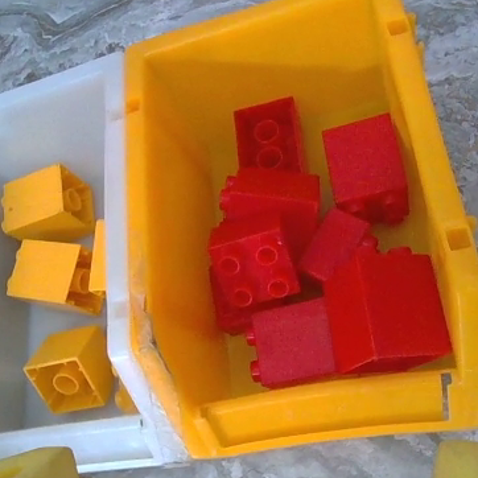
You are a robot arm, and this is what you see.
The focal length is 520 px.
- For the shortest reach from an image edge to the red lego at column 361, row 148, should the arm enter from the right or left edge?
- Right
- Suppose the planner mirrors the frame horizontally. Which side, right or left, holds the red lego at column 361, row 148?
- Left
